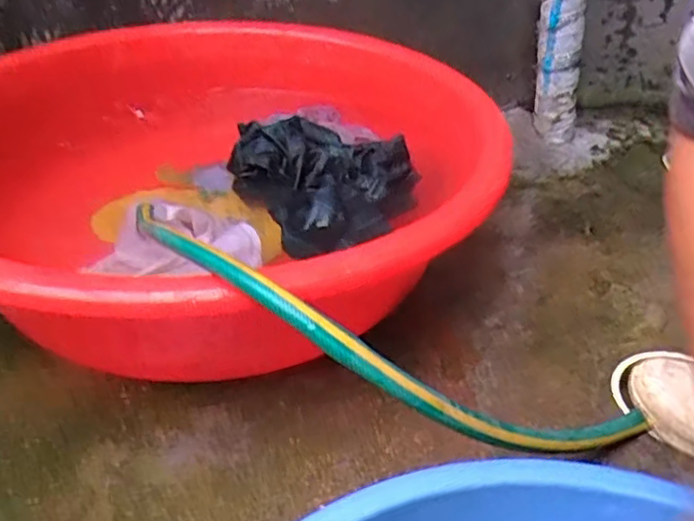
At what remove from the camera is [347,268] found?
0.477 metres

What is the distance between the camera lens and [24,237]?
3.296ft

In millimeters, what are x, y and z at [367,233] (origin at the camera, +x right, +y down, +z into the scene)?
(20, -25, 614)

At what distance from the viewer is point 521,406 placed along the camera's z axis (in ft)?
1.967

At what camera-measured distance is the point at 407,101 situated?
87.9 cm

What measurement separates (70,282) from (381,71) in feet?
1.882

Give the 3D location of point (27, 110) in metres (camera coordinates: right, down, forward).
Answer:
(-0.421, -0.198, 0.850)

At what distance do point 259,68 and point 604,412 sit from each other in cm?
66.8

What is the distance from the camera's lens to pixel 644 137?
1.122 metres

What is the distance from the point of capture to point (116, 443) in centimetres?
55.0

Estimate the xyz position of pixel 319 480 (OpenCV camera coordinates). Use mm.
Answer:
(-22, 177, 516)

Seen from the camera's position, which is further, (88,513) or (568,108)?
(568,108)

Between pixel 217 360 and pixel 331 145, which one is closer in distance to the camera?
pixel 217 360

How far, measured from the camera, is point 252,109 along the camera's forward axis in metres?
1.029

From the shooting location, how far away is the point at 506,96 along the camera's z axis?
1.121m

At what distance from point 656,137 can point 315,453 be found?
2.947 feet

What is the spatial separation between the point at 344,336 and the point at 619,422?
0.945 feet

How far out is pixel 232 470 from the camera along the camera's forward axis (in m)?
0.527

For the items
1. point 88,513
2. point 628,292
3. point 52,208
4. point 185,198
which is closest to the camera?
point 88,513

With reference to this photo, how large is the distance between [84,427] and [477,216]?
39.3cm

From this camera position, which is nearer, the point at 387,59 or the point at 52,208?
the point at 387,59

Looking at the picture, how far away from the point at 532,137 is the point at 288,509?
76.8 cm

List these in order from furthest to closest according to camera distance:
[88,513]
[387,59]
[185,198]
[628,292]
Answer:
1. [387,59]
2. [628,292]
3. [185,198]
4. [88,513]
